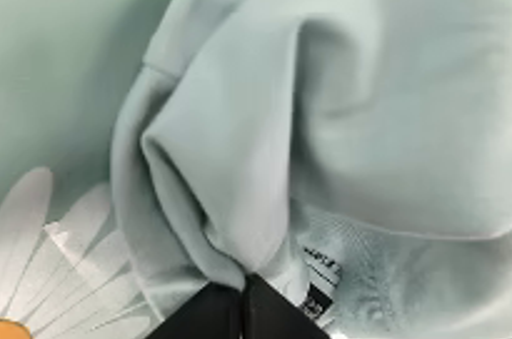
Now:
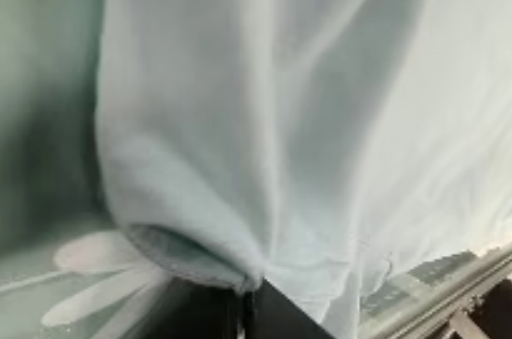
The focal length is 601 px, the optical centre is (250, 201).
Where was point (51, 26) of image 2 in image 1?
out of view
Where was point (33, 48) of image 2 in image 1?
out of view
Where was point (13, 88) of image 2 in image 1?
out of view
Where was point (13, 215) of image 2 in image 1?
out of view
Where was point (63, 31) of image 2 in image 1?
out of view
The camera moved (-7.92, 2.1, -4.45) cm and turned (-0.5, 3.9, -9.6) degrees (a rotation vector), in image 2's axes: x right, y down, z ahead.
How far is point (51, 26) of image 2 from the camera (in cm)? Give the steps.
Match in image 1: out of view, so can't triangulate
Depth by eye ≈ 10.9 cm
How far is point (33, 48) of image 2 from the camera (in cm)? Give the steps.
Match in image 1: out of view, so can't triangulate
Depth by eye ≈ 10.9 cm
